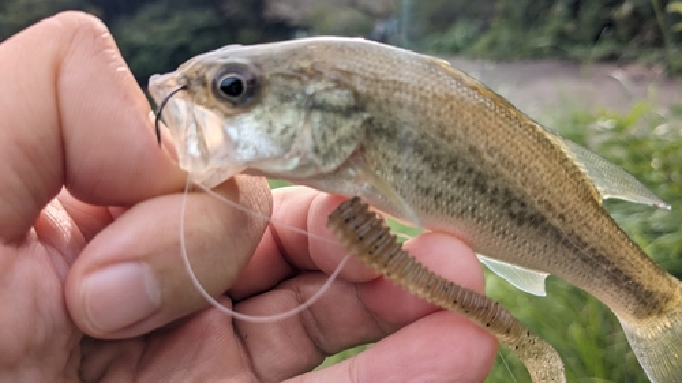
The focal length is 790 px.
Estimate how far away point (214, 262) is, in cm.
14.6
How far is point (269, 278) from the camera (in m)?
0.187
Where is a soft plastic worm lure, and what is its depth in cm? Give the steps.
Pixel: (439, 288)
Edges: (333, 211), (565, 378)
Apparent size = √((565 - 333)² + (378 - 211)²) = 286 px
Actual size ≈ 5.0 cm
Distance from the camera = focal length · actual size / apparent size = 790 · 5.0 / 286 = 13.8 cm
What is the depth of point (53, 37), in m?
0.142
